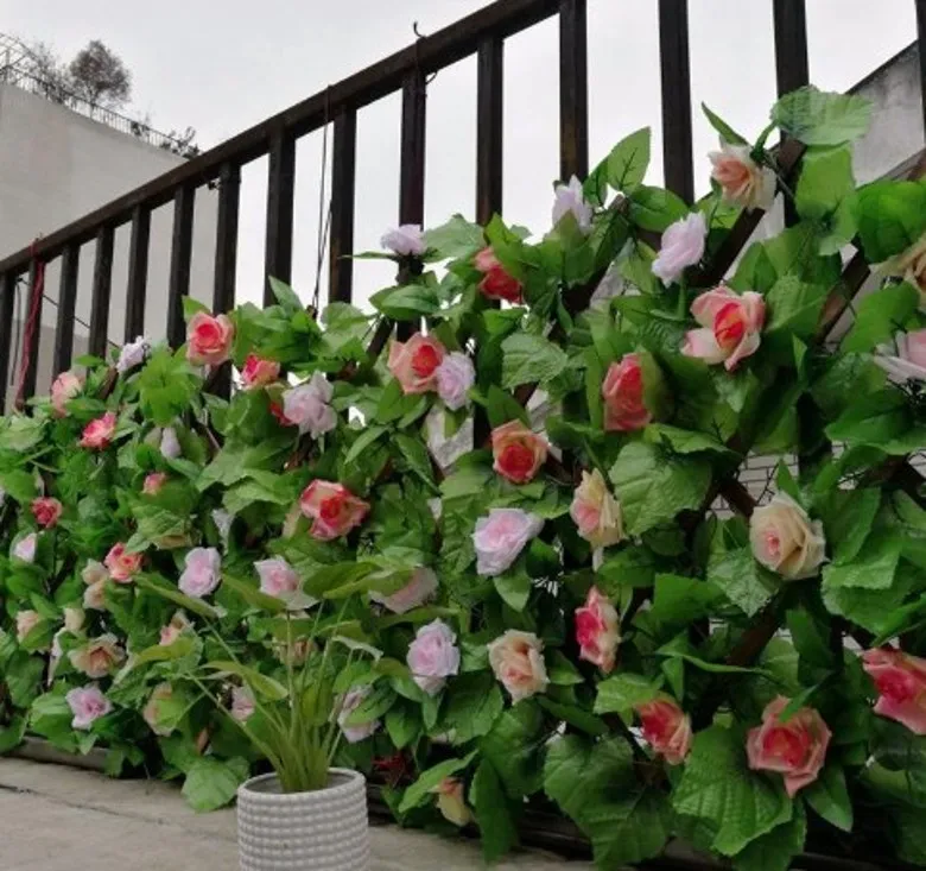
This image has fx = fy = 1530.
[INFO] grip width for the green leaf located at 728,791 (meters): 0.07
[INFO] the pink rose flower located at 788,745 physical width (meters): 0.08
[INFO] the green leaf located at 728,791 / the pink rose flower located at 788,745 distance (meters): 0.07
